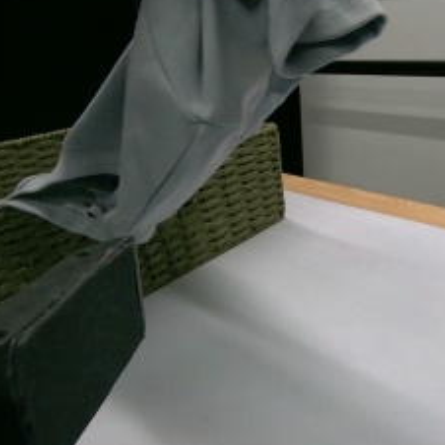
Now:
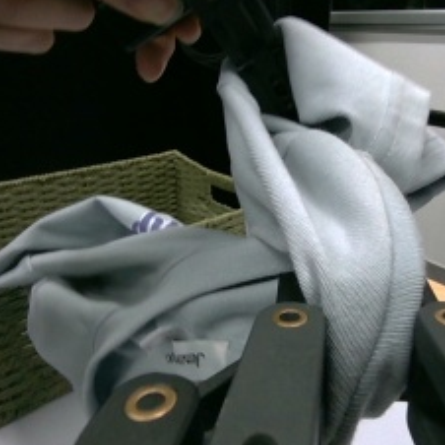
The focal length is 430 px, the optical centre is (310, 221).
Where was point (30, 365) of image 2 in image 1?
hidden
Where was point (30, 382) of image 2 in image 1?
hidden
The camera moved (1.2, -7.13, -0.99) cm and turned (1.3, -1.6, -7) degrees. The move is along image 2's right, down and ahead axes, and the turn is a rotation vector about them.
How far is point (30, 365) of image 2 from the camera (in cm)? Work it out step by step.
Same point in image 1: hidden, so can't triangulate
Depth: about 34.4 cm
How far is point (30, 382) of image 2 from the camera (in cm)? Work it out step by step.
Same point in image 1: hidden, so can't triangulate
Depth: about 34.8 cm
